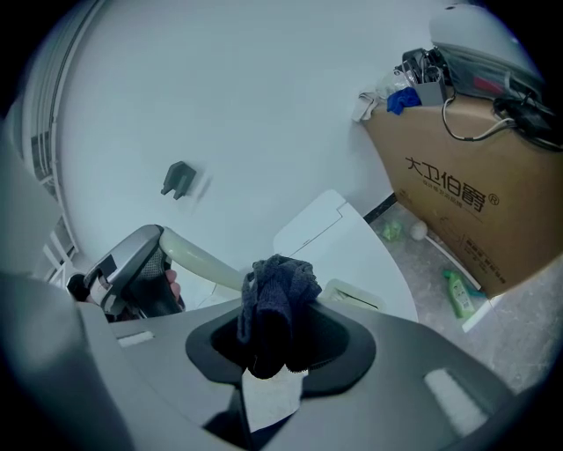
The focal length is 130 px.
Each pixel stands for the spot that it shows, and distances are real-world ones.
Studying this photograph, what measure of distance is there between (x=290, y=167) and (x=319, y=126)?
9.31 inches

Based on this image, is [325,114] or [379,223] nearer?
[325,114]

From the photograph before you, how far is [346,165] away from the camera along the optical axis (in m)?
0.617

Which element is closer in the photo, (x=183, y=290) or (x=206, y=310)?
(x=206, y=310)

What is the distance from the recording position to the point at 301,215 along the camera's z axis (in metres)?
0.645

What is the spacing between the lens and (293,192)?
0.697 meters

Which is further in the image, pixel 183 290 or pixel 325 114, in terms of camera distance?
pixel 183 290

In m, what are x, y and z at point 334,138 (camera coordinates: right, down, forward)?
(0.250, -0.429, 0.534)

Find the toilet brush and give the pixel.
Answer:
[198, 257]

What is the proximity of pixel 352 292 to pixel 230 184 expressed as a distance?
2.218 feet

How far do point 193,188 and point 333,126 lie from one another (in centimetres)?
77.2

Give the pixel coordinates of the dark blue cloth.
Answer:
(277, 289)

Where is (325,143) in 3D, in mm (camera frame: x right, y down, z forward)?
(208, -407, 547)

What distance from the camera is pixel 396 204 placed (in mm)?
758

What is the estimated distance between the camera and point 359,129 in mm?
501

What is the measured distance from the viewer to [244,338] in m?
0.063

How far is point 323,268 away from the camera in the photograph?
1.361 feet

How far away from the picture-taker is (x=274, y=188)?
675mm

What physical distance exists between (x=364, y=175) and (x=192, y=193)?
3.193 ft
